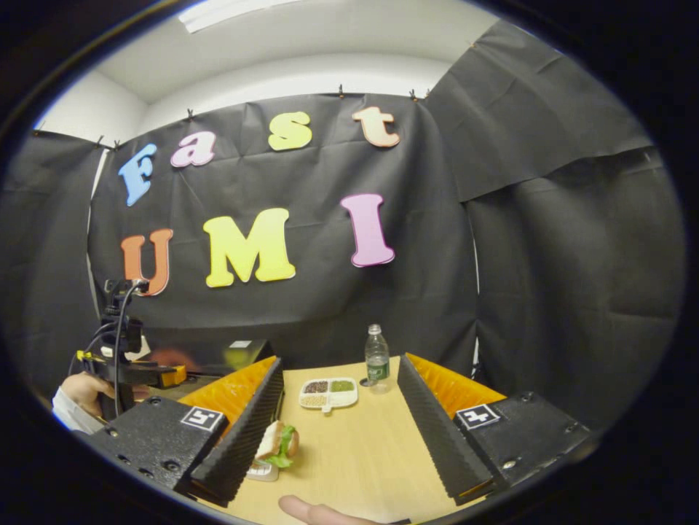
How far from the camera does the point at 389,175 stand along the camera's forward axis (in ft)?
2.933

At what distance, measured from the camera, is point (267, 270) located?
828 millimetres

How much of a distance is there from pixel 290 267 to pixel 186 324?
1.695 feet

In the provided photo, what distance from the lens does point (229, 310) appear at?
788mm

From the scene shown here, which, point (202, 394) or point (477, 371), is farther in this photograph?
point (477, 371)

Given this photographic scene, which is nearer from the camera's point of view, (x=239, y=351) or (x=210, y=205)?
(x=239, y=351)

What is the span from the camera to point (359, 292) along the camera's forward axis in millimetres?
859

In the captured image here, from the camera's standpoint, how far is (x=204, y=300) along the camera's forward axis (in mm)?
771

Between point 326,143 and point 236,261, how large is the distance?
679 mm

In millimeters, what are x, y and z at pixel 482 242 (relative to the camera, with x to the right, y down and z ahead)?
(536, -93, 838)

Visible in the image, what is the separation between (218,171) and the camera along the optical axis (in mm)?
817

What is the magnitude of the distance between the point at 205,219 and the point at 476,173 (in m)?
1.093

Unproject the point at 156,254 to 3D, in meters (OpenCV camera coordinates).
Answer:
(-0.805, -0.046, 0.743)

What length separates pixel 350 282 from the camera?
0.850 m

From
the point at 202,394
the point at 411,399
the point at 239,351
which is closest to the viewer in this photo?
the point at 202,394

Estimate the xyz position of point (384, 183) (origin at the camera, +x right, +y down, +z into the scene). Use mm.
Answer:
(141, -358, 891)

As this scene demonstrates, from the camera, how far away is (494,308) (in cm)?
78.9

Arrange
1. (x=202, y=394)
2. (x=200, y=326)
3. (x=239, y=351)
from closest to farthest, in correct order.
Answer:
(x=202, y=394)
(x=239, y=351)
(x=200, y=326)

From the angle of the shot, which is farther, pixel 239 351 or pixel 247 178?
pixel 247 178

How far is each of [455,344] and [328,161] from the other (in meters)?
1.032

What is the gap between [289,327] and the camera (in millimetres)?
817

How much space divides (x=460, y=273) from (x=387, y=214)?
0.410 m

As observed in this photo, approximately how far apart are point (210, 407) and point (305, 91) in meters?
1.433
